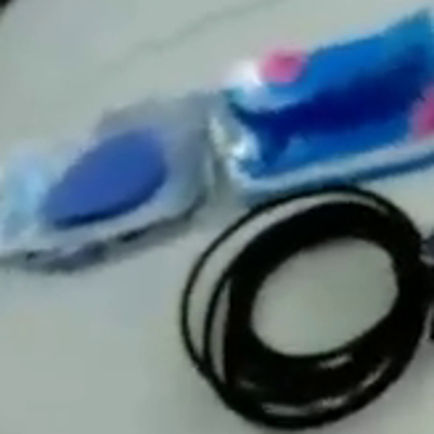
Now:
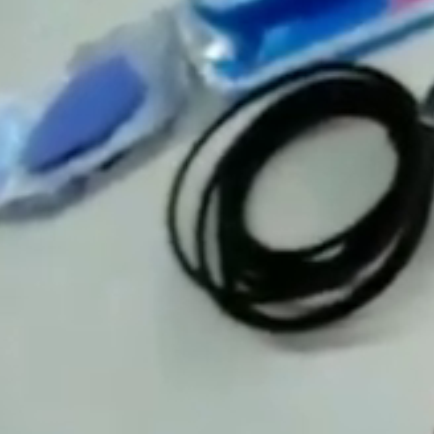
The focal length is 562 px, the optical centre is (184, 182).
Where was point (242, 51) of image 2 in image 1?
[266, 152]
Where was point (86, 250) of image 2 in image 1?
[96, 316]
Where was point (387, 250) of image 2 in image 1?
[378, 371]
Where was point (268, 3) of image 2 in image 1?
[298, 112]
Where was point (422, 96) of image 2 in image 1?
[426, 234]
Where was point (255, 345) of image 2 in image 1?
out of view
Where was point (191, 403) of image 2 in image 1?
out of view
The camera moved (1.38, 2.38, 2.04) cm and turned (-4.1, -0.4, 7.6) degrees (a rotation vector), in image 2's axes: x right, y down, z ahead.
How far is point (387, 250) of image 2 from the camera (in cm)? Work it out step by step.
Same point in image 1: (378, 371)
Lens distortion: too large to triangulate
Depth by eye ≈ 16.8 cm
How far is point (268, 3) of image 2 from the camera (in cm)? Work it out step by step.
Same point in image 1: (298, 112)
Lens distortion: too large to triangulate
Depth by eye ≈ 26.7 cm
